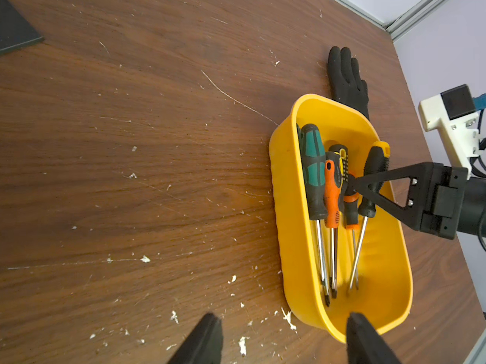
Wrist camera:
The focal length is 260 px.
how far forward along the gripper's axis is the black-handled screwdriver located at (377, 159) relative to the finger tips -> Roughly 226 mm
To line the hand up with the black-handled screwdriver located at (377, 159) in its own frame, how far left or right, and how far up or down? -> Right: 119 mm, then down: 42 mm
